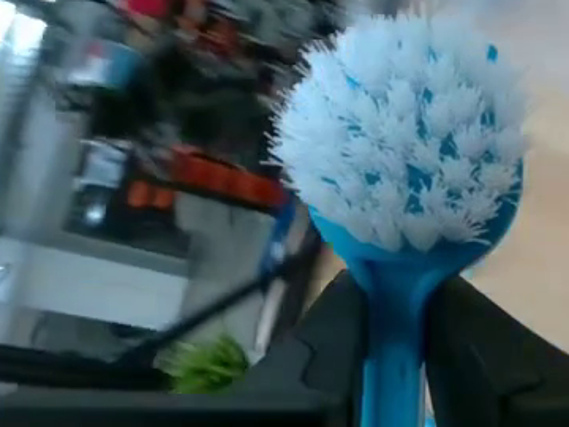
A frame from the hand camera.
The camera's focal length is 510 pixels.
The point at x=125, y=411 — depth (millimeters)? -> ~36 mm.
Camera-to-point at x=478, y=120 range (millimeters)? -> ~78 mm.
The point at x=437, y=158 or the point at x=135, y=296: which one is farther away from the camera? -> The point at x=135, y=296.
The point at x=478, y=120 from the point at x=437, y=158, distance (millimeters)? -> ~9 mm.
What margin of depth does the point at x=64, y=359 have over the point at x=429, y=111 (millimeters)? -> ~600 mm.
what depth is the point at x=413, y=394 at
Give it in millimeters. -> ~89 mm.
